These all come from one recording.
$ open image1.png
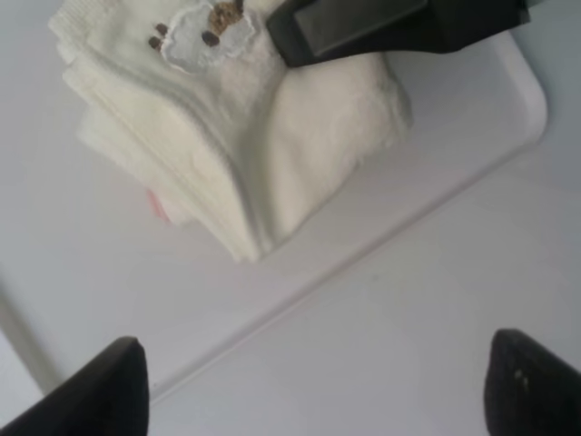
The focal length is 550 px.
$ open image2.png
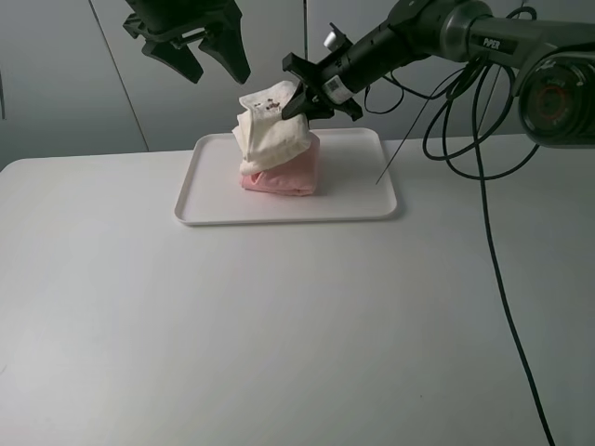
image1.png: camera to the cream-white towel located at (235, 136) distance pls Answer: 27.1 cm.
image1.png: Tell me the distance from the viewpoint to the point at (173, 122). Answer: 26.9 cm.
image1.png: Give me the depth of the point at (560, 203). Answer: 39.2 cm.
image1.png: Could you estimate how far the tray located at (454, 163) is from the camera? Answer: 37.6 cm.
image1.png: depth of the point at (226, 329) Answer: 34.1 cm.
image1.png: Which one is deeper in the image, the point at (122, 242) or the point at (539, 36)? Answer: The point at (539, 36).
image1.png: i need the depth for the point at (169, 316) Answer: 33.4 cm.
